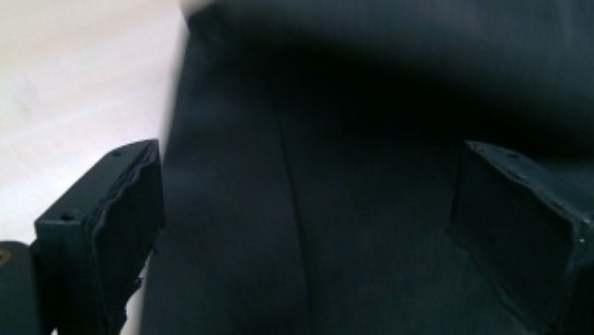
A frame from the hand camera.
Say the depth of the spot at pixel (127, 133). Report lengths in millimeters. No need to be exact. About 176 mm from the camera.
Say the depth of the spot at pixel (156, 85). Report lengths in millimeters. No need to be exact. About 187 mm from the camera.
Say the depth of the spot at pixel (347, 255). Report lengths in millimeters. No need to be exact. About 159 mm from the camera.
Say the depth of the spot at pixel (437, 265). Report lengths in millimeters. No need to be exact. About 156 mm from the camera.
